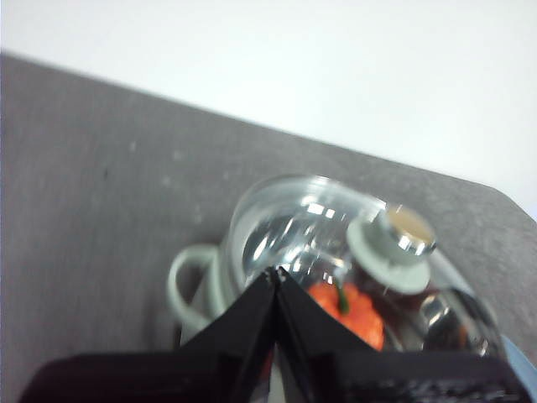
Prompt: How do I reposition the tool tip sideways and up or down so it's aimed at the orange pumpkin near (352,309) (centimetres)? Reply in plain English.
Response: In the wrist camera view, aligning the jaws with the orange pumpkin near (352,309) takes a move of 6.7cm to the right and 13.0cm down.

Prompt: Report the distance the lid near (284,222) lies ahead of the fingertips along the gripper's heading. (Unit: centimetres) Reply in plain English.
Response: Along where the gripper points, the separation between its tips and the lid near (284,222) is 22.5cm.

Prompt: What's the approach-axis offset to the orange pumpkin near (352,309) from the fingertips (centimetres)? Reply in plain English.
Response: Ignoring sideways offset, the orange pumpkin near (352,309) is ahead of the fingertips along the tool axis by 16.1cm.

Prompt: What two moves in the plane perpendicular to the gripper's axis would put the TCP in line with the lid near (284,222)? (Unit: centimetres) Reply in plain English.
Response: The in-plane displacement from the gripper axis to the lid near (284,222) amounts to 1.0cm to the right and 7.6cm down.

